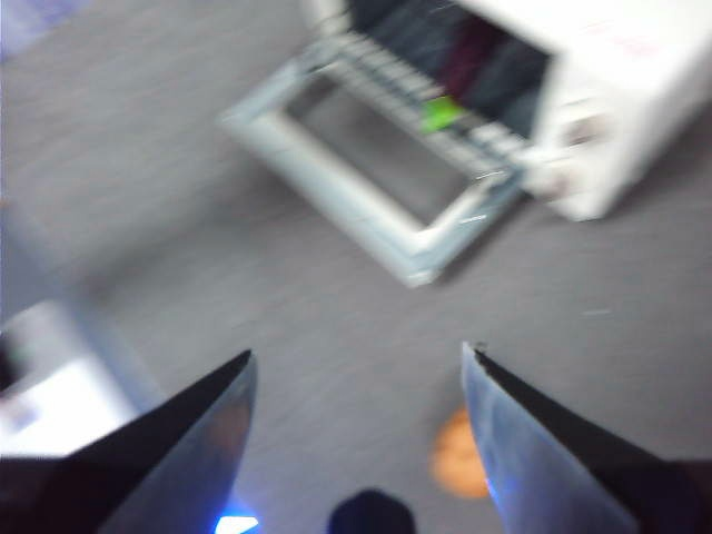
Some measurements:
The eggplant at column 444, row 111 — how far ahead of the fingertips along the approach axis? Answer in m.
About 0.416m
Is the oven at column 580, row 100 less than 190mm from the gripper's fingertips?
No
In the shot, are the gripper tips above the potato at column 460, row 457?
Yes
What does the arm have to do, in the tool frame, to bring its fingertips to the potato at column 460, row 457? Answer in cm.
7.3cm to the right, then 20.5cm down, then 19.1cm forward
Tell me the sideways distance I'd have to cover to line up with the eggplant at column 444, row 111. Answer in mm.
82mm to the right
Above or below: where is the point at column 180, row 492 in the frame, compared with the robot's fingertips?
Below
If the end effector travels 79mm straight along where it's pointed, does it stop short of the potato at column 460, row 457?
Yes
